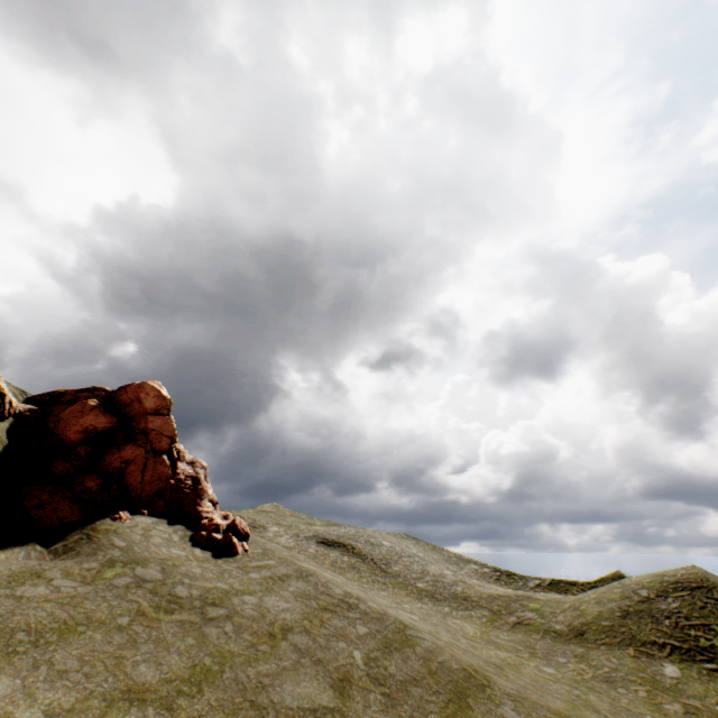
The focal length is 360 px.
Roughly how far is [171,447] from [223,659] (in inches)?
569

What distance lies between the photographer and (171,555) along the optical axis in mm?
17281

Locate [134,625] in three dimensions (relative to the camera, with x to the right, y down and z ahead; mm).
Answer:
(-7602, 9005, 12133)

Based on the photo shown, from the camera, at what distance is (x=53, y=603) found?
1176 cm

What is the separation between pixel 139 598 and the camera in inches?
531

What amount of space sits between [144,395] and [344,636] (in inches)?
715

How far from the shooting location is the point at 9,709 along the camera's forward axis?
7.89 m

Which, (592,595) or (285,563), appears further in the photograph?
(592,595)

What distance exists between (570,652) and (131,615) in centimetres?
2573

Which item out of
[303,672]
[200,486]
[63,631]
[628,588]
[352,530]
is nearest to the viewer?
[63,631]

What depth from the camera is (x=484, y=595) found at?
31.5 meters

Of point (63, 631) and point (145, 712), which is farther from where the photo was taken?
point (63, 631)

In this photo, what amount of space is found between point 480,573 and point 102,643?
5152cm

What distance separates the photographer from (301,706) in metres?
11.0

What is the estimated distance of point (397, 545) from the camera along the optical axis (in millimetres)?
45719

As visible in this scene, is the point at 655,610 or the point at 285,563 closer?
the point at 285,563

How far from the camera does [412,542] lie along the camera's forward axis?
189ft

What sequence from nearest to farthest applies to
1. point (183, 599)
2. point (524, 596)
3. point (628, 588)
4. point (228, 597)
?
point (183, 599) < point (228, 597) < point (628, 588) < point (524, 596)

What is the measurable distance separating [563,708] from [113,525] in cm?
2171

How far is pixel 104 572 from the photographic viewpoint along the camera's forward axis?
563 inches

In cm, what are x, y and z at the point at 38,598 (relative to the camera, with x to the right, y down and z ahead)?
(-1045, 781, 1171)

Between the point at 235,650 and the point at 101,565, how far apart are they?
676 cm

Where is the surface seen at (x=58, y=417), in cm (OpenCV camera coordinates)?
(-1772, 348, 2120)
